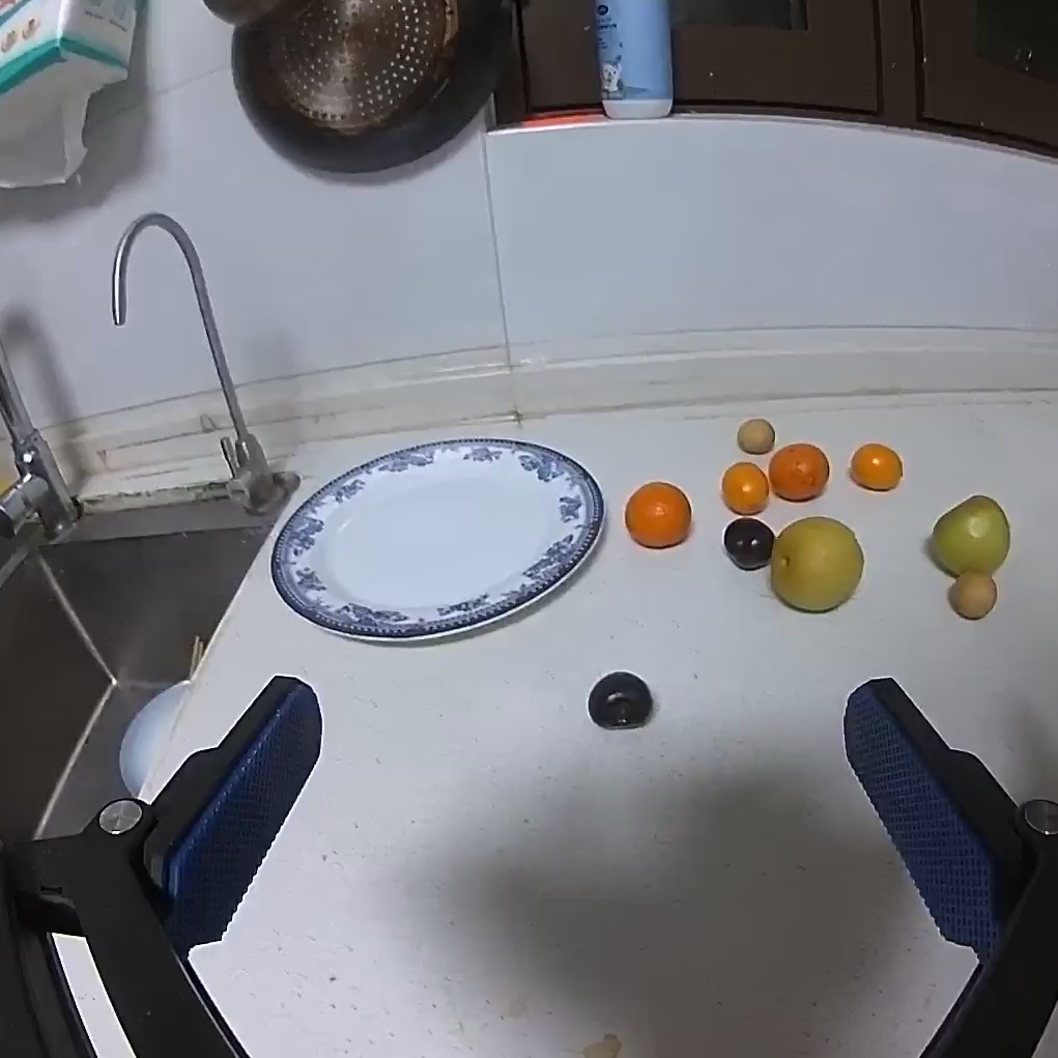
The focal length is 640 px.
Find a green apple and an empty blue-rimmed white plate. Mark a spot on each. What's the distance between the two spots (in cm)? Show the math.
Green apple: pixel (971, 535), depth ~ 30.9 cm
Empty blue-rimmed white plate: pixel (435, 537), depth ~ 40.2 cm
Offset across the image ~ 31.2 cm
Depth offset = 40.2 - 30.9 = 9.3 cm
Straight-line distance = sqrt(offset across the image**2 + depth offset**2) = sqrt(31.2**2 + 9.3**2) = 32.6 cm
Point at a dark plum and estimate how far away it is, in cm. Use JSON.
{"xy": [748, 542], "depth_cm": 34.9}
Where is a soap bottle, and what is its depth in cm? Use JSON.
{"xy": [634, 22], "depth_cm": 39.1}
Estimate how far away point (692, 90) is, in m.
0.474
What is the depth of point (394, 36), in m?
0.349
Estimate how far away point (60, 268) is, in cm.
44.6
